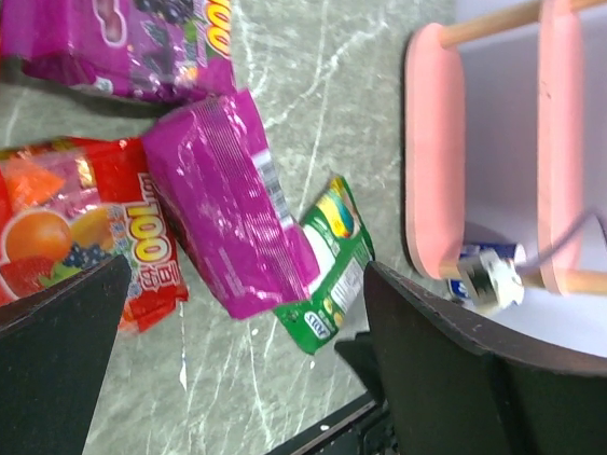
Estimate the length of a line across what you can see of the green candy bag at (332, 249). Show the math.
True span ≈ 18.0 cm
Edge pixels: (294, 340), (353, 200)
Span in the image = √((353 - 294)² + (340 - 200)²) = 152 px
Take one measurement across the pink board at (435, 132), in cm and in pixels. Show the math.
True span ≈ 38.6 cm
Edge pixels: (435, 24), (435, 277)
Span in the image = 277 - 24 = 253 px
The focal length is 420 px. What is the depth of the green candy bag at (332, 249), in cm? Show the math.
Distance = focal length × true span / span in the image = 420 × 18.0 / 152 = 49.7 cm
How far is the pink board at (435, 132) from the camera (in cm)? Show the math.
Distance = focal length × true span / span in the image = 420 × 38.6 / 253 = 64.1 cm
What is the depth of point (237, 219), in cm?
24.6
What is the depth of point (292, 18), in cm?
46.1
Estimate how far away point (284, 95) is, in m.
0.453
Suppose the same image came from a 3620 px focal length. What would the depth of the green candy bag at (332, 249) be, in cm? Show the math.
Distance = focal length × true span / span in the image = 3620 × 18.0 / 152 = 428.7 cm
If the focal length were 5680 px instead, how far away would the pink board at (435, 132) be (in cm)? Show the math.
Distance = focal length × true span / span in the image = 5680 × 38.6 / 253 = 866.6 cm
